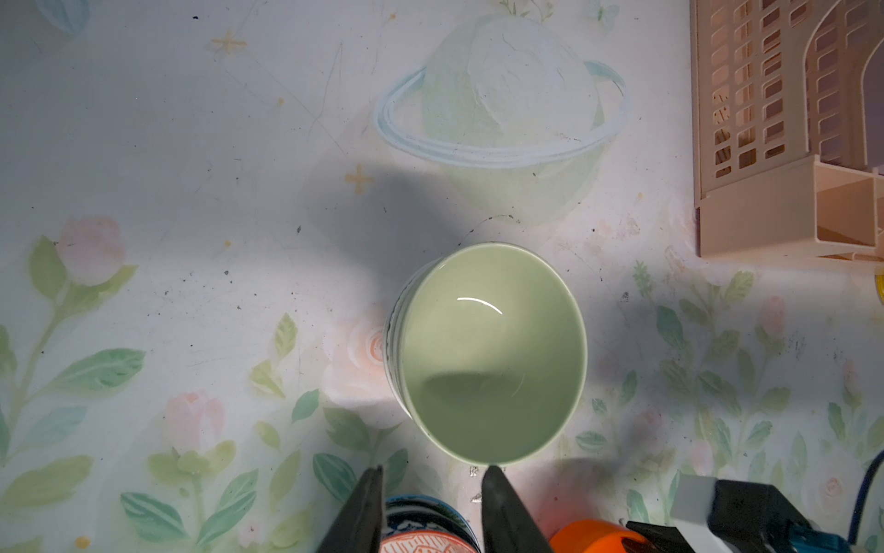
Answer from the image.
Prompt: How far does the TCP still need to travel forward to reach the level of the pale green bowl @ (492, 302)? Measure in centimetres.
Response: Approximately 17.0 centimetres.

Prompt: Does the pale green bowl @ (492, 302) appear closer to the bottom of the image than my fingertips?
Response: No.

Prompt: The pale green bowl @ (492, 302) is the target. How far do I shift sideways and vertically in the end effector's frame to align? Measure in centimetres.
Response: Shift 5.1 centimetres to the right and 3.7 centimetres down.

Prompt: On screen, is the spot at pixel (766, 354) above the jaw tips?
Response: Yes.

